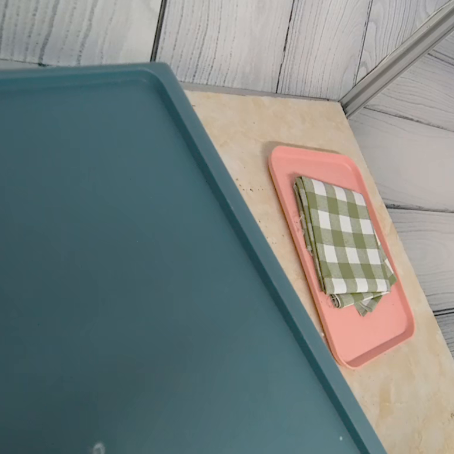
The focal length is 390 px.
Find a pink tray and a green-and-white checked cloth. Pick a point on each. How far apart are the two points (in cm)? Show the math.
Pink tray: at (358, 337), depth ≈ 55.0 cm
Green-and-white checked cloth: at (343, 245), depth ≈ 57.2 cm
Offset in the image plane ≈ 12.3 cm
Depth offset = 57.2 - 55.0 = 2.2 cm
Total distance = sqrt(offset in the image plane^2 + depth offset^2) = sqrt(12.3^2 + 2.2^2) = 12.5 cm
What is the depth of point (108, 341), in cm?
11.3
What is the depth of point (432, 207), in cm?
74.0
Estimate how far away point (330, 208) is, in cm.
57.4
